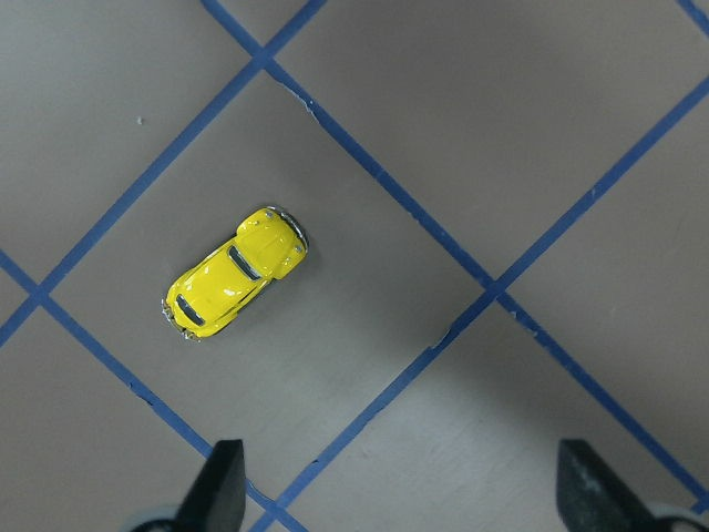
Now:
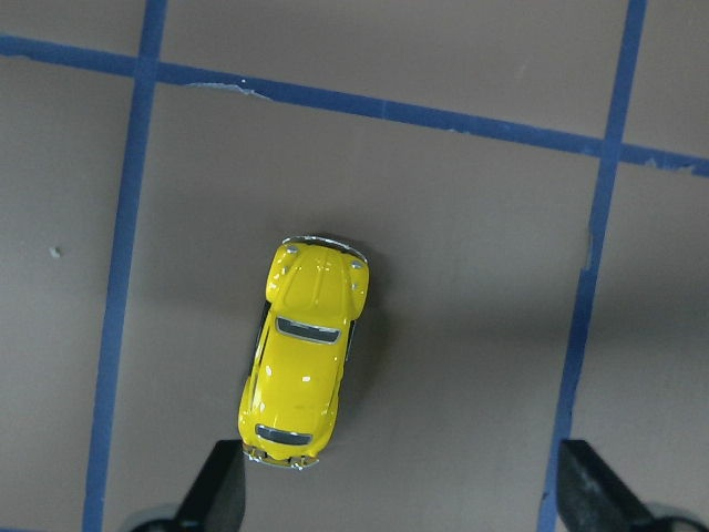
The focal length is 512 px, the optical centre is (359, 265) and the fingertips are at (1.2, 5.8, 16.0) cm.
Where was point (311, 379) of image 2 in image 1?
[227, 291]
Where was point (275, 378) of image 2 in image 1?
[207, 276]
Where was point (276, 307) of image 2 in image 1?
[236, 239]
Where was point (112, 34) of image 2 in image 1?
[257, 25]
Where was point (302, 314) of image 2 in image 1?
[248, 253]
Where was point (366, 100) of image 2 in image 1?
[373, 162]
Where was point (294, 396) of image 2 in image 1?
[210, 293]
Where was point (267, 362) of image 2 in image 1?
[208, 265]
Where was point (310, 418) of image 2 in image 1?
[210, 311]
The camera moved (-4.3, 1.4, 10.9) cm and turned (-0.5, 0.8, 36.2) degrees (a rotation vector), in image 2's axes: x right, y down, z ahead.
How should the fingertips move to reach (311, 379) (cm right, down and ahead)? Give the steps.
In image 1: (227, 291)
Lens distortion: small
With the camera's turn undone = (227, 291) rotated by (0.5, -0.8, -36.2) degrees = (260, 362)
Parallax in x = 260 - 311 = -51 px
Pixels from centre = 260 - 359 = -99 px
Depth = (focal length · move right - pixels from centre · move ahead) / parallax = (512 · (-4.3) - (-99) · 10.9) / (-51) = (-2201.6 - (-1079.1)) / (-51) = -1122.5 / (-51) = 22.0 cm
Right of the camera = (x - centre x) · depth / focal length = (311 - 359) · 22.0 / 512 = -2.1 cm
Down from the camera = (y - centre y) · depth / focal length = (379 - 265) · 22.0 / 512 = 4.9 cm
From the fingertips = (right, down, depth) - fingertips = (-2.1, 4.9, 22.0) - (1.2, 5.8, 16.0) = (-3.3, -0.9, 6.0) cm
If I closed now, would that point be between the fingertips? no
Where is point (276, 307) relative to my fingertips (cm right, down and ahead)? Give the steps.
In image 1: (236, 239)
Lens distortion: small
With the camera's turn undone = (236, 239) rotated by (0.5, -0.8, -36.2) degrees = (236, 315)
Parallax in x = 236 - 276 = -40 px
Pixels from centre = 236 - 359 = -123 px
Depth = (focal length · move right - pixels from centre · move ahead) / parallax = (512 · (-4.3) - (-123) · 10.9) / (-40) = (-2201.6 - (-1340.7)) / (-40) = -860.9 / (-40) = 21.5 cm
Right of the camera = (x - centre x) · depth / focal length = (276 - 359) · 21.5 / 512 = -3.5 cm
Down from the camera = (y - centre y) · depth / focal length = (307 - 265) · 21.5 / 512 = 1.8 cm
From the fingertips = (right, down, depth) - fingertips = (-3.5, 1.8, 21.5) - (1.2, 5.8, 16.0) = (-4.7, -4.0, 5.5) cm
If I closed now, would that point be between the fingertips? no
